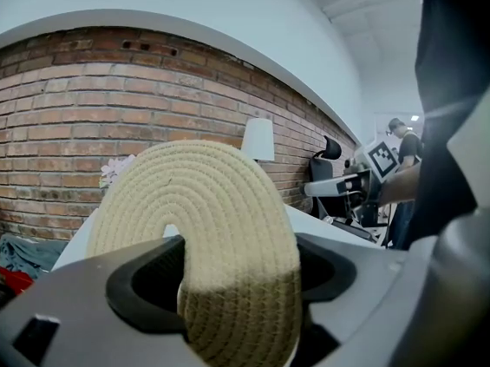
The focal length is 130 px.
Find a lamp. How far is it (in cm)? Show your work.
Location: (258, 144)
Edges: (258, 118), (258, 159)
Apparent size = 159 - 118 = 41 px
Physical size ≈ 17.5 cm
Depth = focal length * physical size / apparent size = 130 * 17.5 / 41 = 55.5 cm
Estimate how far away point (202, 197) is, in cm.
9.2
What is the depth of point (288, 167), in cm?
87.7
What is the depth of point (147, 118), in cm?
42.2
